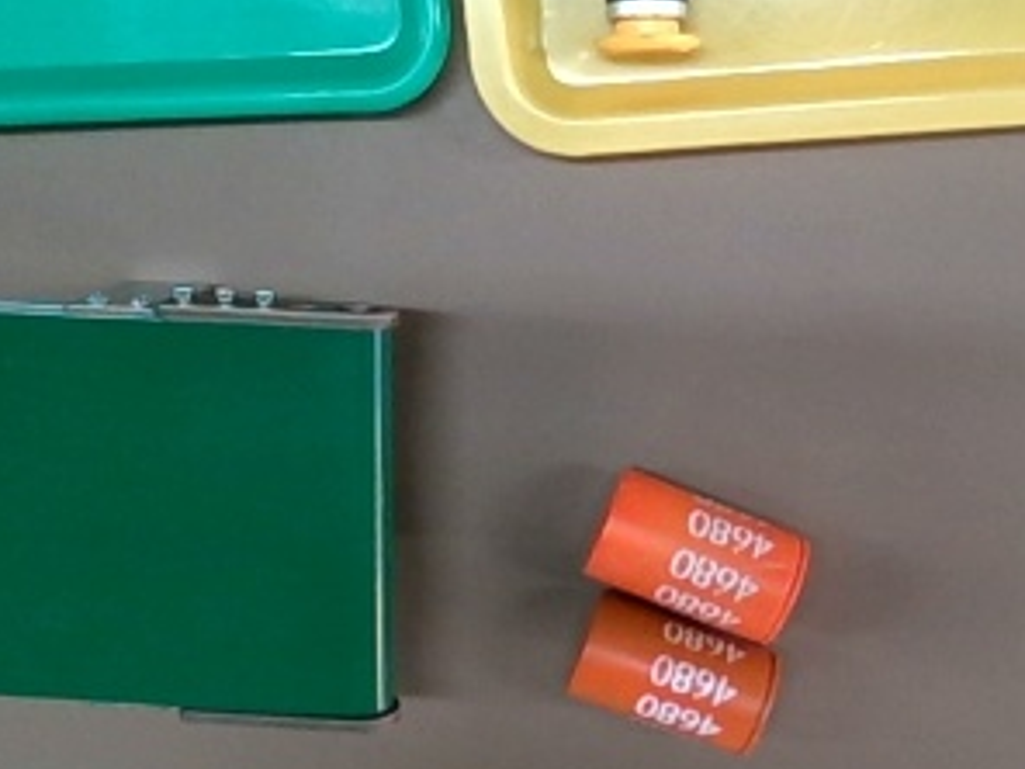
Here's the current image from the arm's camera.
**Question:** The orange cylinder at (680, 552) wider than 8 centimetres?
[A] Yes
[B] No
**Answer:** [B]

**Question:** left or right: which way must the orange cylinder shift to be centred horizontally in the frame?
[A] right
[B] left
**Answer:** [B]

